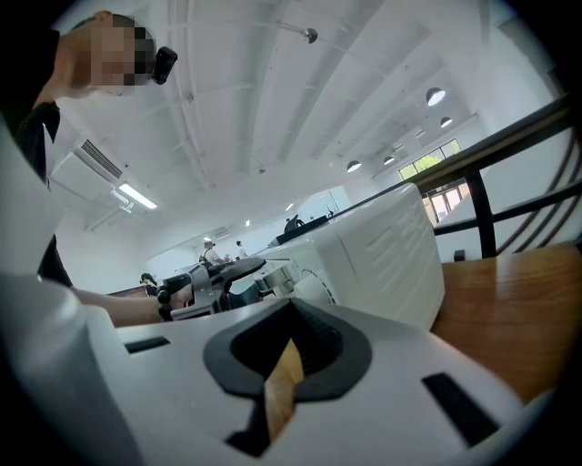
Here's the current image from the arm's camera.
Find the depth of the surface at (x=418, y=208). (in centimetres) 16.8 cm
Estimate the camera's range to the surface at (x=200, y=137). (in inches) 79.4 in
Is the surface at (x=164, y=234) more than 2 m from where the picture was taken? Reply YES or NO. YES
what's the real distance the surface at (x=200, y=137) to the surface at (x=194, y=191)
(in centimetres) 188.4 cm
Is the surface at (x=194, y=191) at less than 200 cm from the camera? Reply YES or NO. NO
